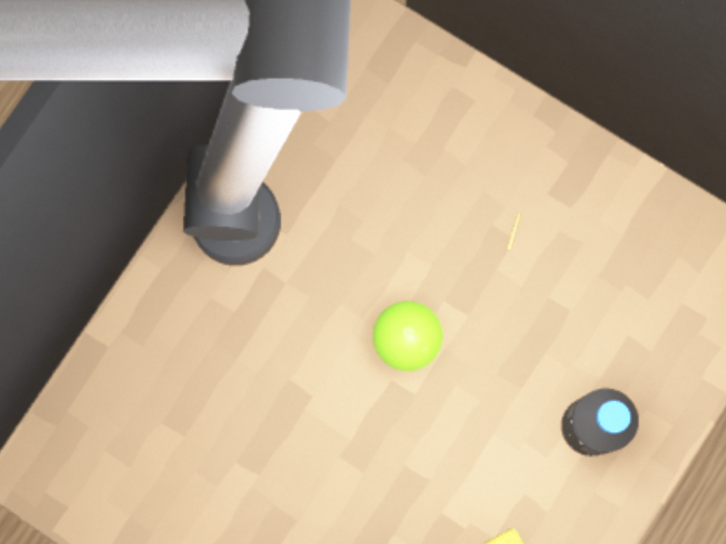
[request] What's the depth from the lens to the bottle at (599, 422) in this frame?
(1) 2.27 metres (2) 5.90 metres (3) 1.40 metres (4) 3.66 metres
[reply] 3
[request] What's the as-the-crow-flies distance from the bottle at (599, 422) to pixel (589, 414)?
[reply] 0.03 metres.
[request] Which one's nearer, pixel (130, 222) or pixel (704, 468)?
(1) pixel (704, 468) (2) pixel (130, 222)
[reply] 2
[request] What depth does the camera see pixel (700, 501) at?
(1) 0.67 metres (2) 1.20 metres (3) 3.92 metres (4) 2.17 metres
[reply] 4
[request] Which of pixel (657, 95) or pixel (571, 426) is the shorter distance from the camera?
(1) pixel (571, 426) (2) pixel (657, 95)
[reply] 1
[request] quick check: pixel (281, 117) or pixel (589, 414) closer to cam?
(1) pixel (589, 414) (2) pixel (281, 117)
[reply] 2
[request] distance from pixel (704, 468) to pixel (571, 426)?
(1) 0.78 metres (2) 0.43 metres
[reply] 1
